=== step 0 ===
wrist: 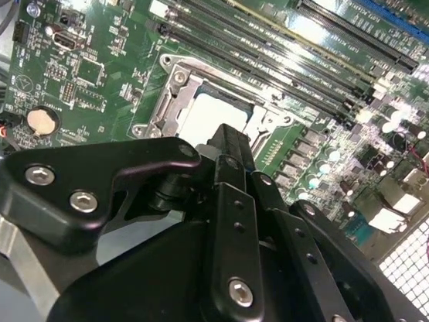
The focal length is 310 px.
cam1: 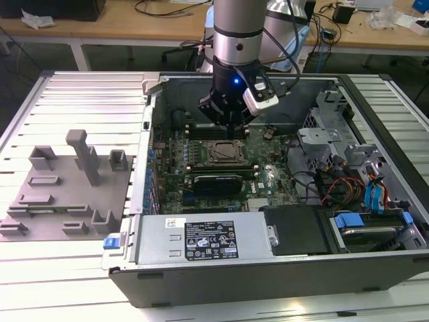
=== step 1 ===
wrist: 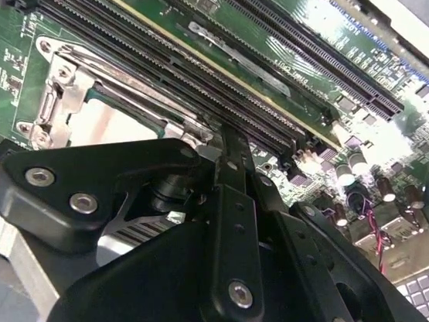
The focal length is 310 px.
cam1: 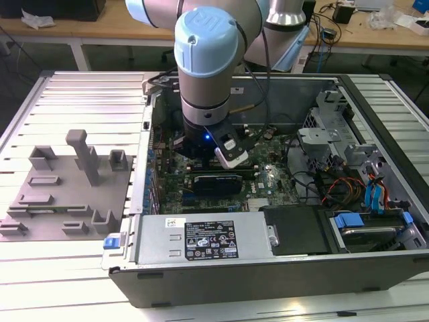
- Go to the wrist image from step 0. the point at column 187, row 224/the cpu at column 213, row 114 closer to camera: point at column 187, row 224
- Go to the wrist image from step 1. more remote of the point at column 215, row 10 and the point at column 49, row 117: point at column 49, row 117
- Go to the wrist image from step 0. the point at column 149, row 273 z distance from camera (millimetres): 66
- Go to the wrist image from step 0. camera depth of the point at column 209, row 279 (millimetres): 65
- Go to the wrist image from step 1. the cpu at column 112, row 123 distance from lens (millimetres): 157
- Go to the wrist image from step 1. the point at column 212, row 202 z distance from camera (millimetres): 94
